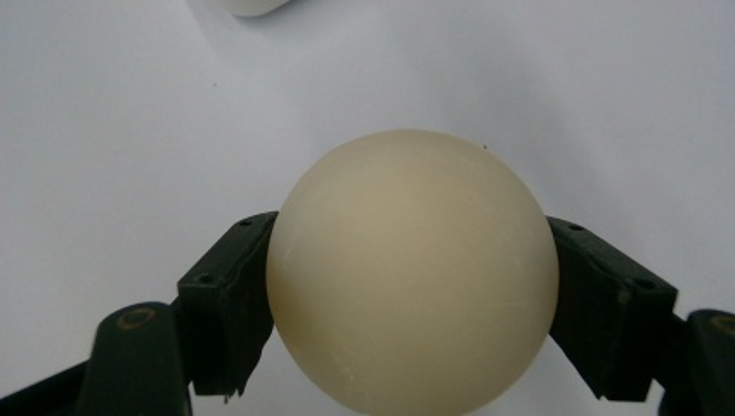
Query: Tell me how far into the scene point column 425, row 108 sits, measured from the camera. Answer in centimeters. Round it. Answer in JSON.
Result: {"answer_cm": 19}
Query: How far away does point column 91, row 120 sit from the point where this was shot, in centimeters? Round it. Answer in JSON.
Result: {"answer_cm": 19}
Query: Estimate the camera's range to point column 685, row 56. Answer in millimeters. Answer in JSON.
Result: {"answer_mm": 185}
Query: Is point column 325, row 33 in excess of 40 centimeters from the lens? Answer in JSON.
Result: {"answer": false}
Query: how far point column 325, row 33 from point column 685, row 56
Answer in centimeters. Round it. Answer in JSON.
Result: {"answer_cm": 18}
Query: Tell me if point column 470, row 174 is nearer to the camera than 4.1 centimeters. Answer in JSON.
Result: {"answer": false}
